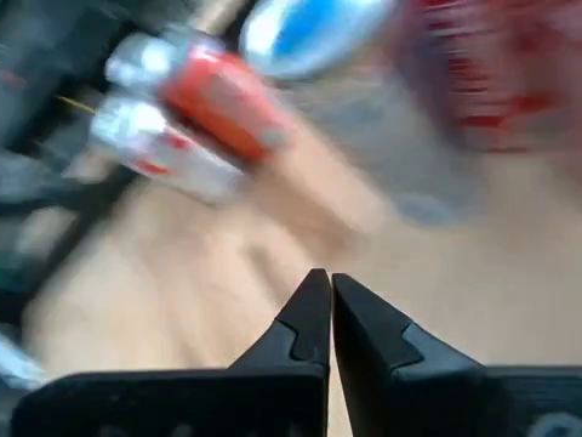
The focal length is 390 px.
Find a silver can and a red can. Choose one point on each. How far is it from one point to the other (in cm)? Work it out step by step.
Silver can: pixel (348, 55), depth ≈ 11.4 cm
Red can: pixel (178, 67), depth ≈ 30.3 cm
Gap across the image ≈ 12.9 cm
Depth gap = 30.3 − 11.4 = 18.9 cm
Total distance = √(gap across the image² + depth gap²) = √(12.9² + 18.9²) = 22.9 cm
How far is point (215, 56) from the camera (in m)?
0.302
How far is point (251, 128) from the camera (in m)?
0.340
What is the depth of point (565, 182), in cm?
18.8
